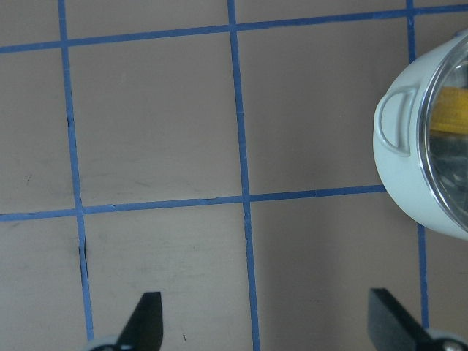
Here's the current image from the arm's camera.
lateral correction for the lid:
Right.
the pot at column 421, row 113 left-right offset from the gripper axis:
6.7in to the right.
fingers to the lid forward along the gripper's axis:
8.7in.
Vertical direction from the tool axis to the pot in wrist view:
Up.
tool tip to the pot along axis:
7.2in.
